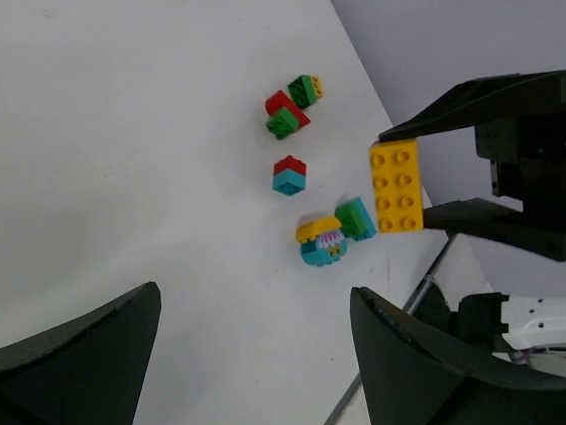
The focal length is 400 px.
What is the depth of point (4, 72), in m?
0.352
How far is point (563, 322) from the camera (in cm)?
48.2
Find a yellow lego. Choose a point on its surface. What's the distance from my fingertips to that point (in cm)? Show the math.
Where the fingertips would meet: pixel (253, 291), depth ~ 14.9 cm
Yellow lego: pixel (392, 158), depth ~ 27.4 cm
Ahead = object depth - fingertip depth = 27.4 - 14.9 = 12.5 cm
Right of the fingertips ~ 9.2 cm
Down from the fingertips ~ -7.7 cm
Straight-line distance = sqrt(ahead**2 + right**2 + down**2) = sqrt(12.5**2 + 9.2**2 + (-7.7)**2) = 17.3 cm
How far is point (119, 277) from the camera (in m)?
0.377
